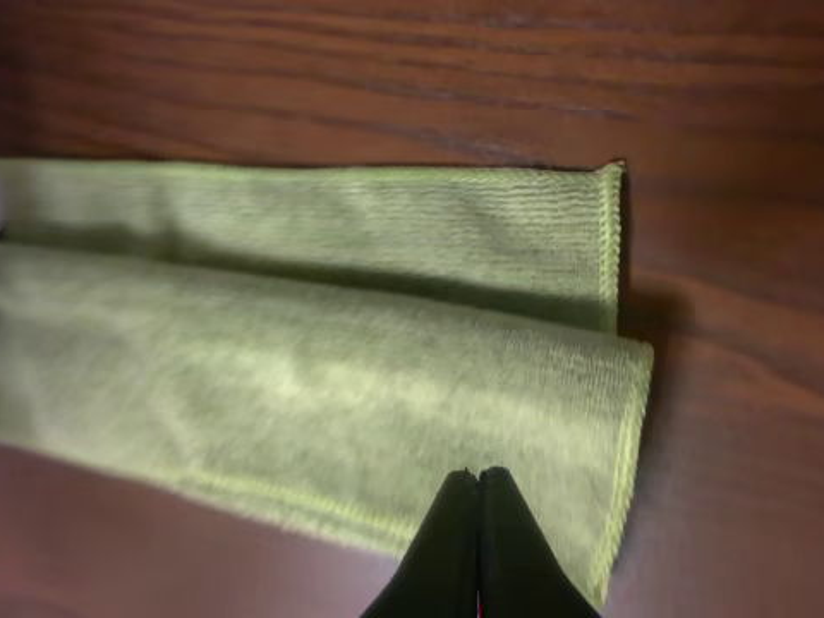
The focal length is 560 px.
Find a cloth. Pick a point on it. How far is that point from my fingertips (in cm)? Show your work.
Where the fingertips would meet: at (469, 511), depth ~ 9.5 cm
Cloth: at (290, 340), depth ~ 18.3 cm
Ahead = object depth - fingertip depth = 18.3 - 9.5 = 8.8 cm
Right of the fingertips ~ -5.9 cm
Down from the fingertips ~ -2.4 cm
Total distance = sqrt(ahead**2 + right**2 + down**2) = sqrt(8.8**2 + (-5.9)**2 + (-2.4)**2) = 10.9 cm
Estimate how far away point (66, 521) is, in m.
0.266
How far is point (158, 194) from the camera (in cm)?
20.3
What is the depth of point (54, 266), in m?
0.219
